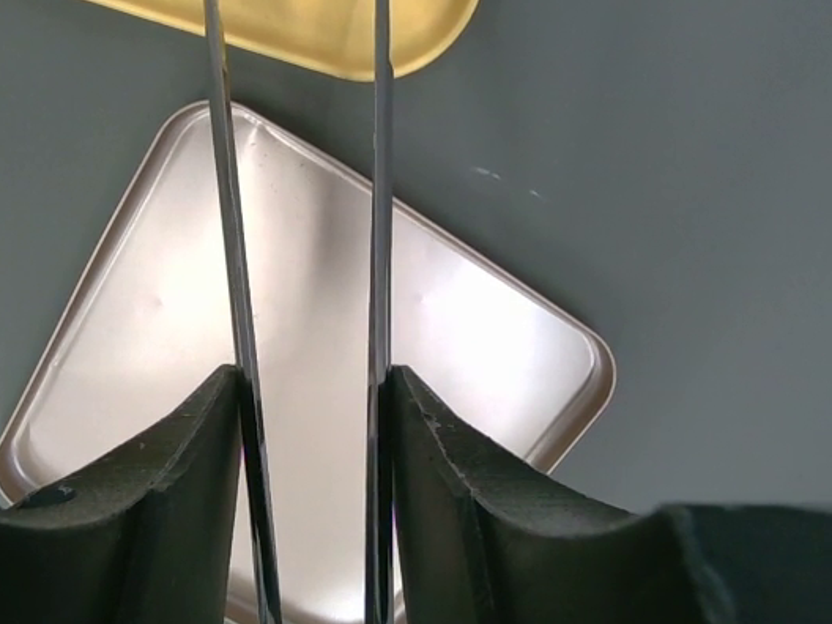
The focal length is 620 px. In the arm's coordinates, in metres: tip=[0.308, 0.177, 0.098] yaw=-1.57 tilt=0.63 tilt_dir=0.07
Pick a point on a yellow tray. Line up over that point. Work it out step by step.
Yellow tray: pixel (298, 10)
Spot straight below the gripper: (330, 296)
Offset right in the picture: about -0.012 m
Offset up in the picture: about 0.096 m
Picture right, in the arm's axes = (cos(yaw), sin(yaw)) = (cos(-1.57), sin(-1.57)) = (0.001, -1.000)
Picture up, in the arm's axes = (-sin(yaw), cos(yaw)) = (1.000, 0.001)
Move = offset right * picture right + offset up * picture up = -0.012 * (0.001, -1.000) + 0.096 * (1.000, 0.001) = (0.096, 0.012) m
Target = tip + move = (0.308, 0.177) + (0.096, 0.012) = (0.404, 0.189) m
Length of the move = sqrt(0.096^2 + 0.012^2) = 0.097 m
Lined up before the move (within 0.02 m)? 0.097 >= 0.02, so no
